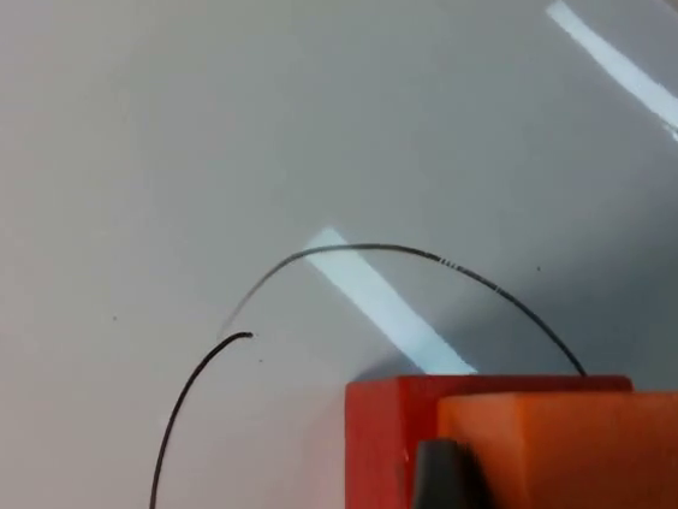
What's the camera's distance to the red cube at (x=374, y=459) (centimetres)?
Approximately 16.1 cm.
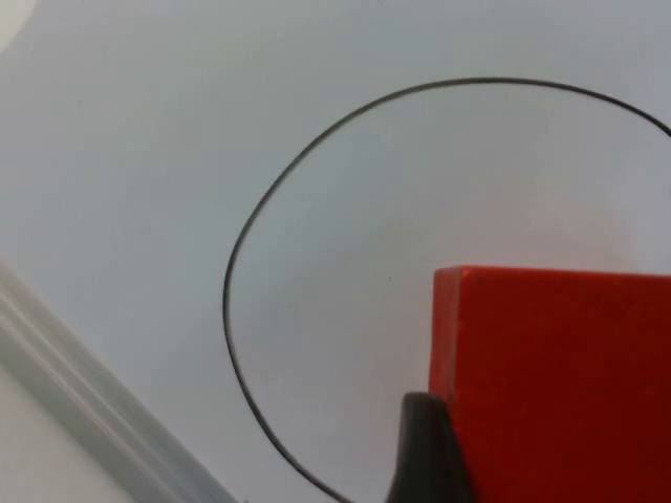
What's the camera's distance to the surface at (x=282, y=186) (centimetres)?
Approximately 16.2 cm.
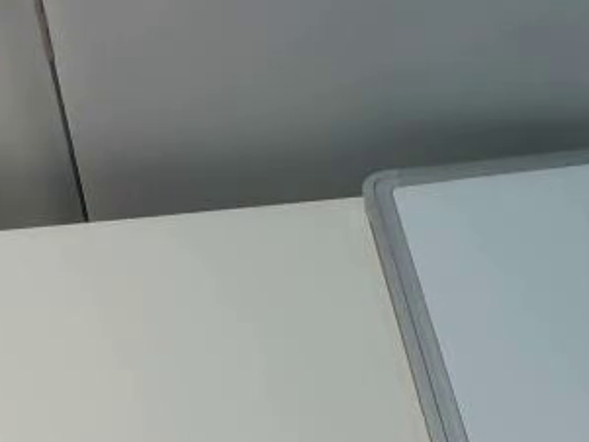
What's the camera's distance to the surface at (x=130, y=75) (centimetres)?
Approximately 77.8 cm.
